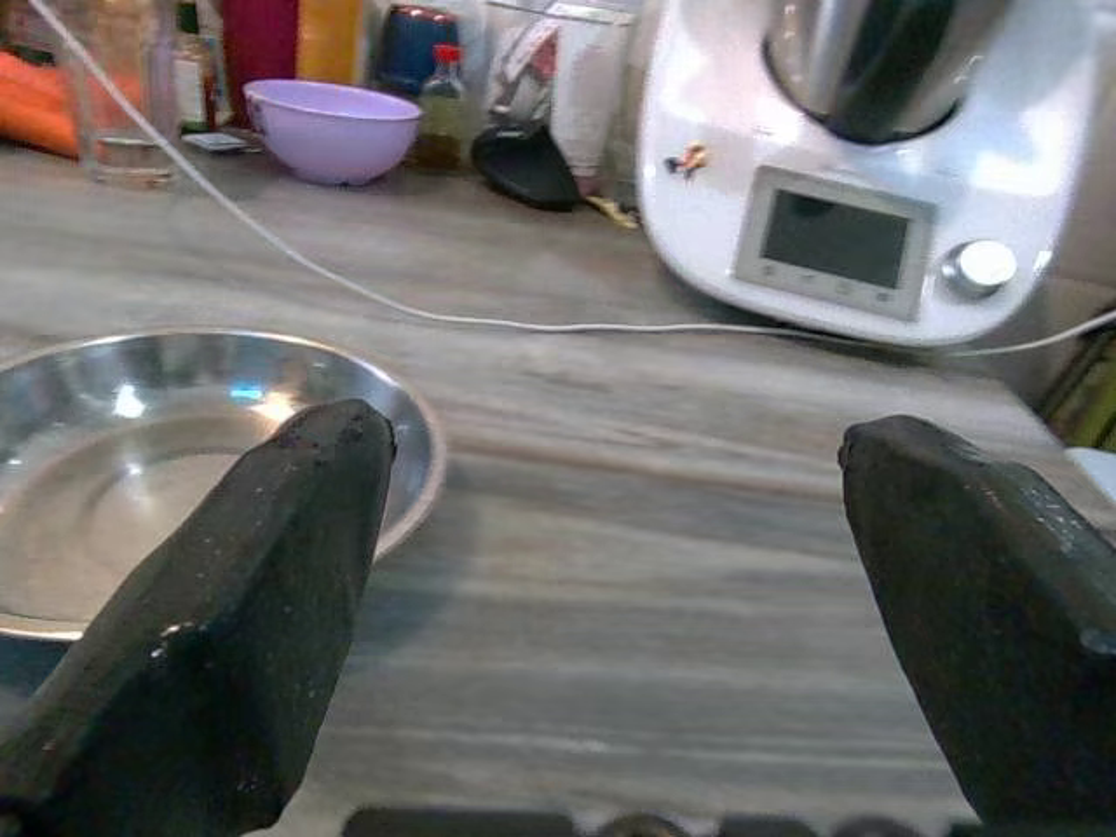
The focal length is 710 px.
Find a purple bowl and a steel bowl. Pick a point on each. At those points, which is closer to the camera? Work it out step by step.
Purple bowl: pixel (335, 131), depth ≈ 54.4 cm
Steel bowl: pixel (126, 426), depth ≈ 25.2 cm
Depths: 25.2 < 54.4
Answer: steel bowl
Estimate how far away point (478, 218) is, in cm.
57.8
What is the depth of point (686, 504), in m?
0.288
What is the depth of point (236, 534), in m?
0.065
